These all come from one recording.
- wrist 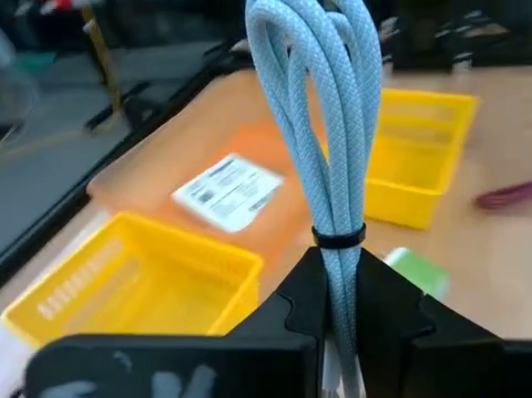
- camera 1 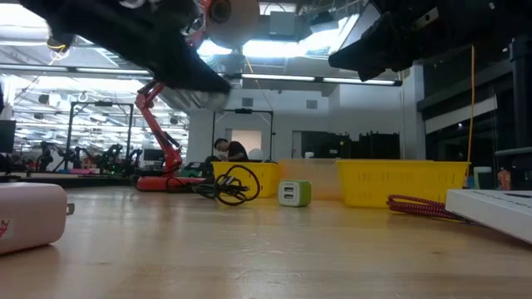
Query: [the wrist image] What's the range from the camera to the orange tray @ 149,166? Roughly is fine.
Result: roughly 16 in
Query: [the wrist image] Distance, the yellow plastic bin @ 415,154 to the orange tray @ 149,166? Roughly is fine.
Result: roughly 11 in
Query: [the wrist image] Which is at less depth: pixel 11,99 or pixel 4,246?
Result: pixel 4,246
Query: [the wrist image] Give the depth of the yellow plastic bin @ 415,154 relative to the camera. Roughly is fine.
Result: roughly 15 in
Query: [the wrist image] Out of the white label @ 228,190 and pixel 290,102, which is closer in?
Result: pixel 290,102
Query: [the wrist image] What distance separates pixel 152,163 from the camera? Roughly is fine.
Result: roughly 16 in
